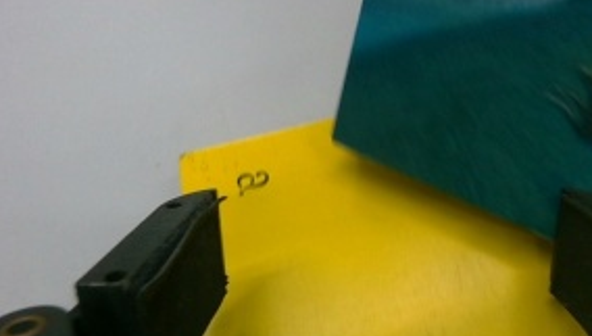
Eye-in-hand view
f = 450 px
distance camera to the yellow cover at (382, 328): 118 millimeters
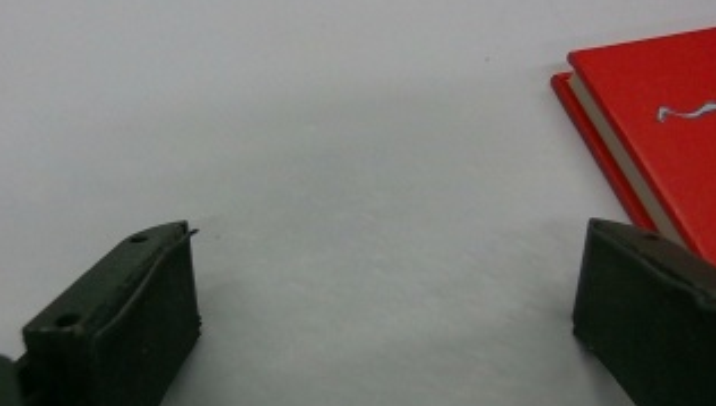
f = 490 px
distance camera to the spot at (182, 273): 83 millimeters
